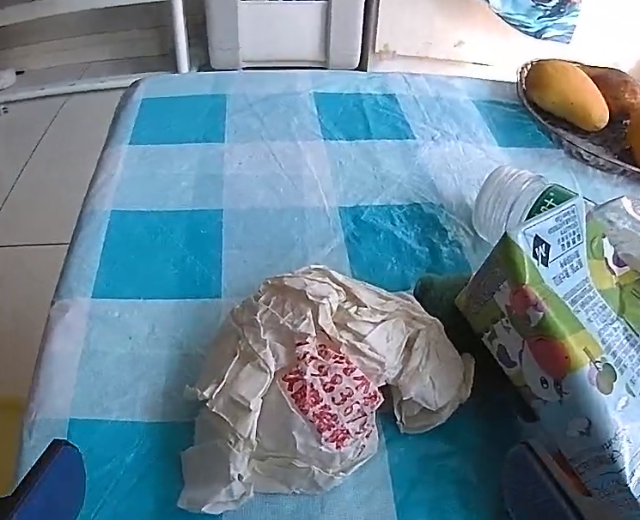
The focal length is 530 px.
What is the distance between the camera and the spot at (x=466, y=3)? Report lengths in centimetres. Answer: Estimated at 110.0 centimetres.
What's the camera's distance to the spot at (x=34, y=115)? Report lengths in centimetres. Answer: It's 114.1 centimetres away.
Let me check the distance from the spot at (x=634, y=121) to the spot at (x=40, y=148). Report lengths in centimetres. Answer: Around 111.6 centimetres, point to point.
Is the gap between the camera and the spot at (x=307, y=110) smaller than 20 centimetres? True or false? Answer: false
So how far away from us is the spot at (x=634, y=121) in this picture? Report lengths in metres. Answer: That's 0.312 metres.
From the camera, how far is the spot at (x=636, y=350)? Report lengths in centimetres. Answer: 14.8 centimetres or so.
